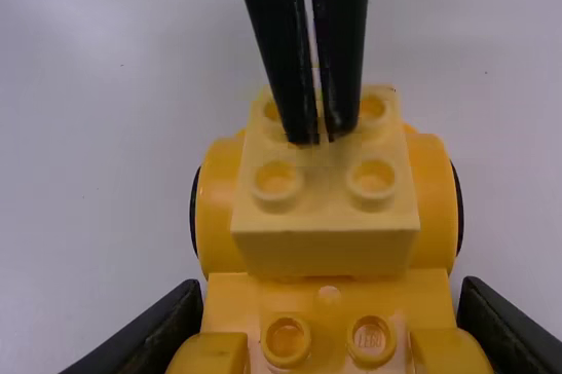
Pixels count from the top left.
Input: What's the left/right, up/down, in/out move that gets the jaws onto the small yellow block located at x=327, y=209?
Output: Left: 0.1 cm / up: 3.6 cm / back: 1.5 cm.
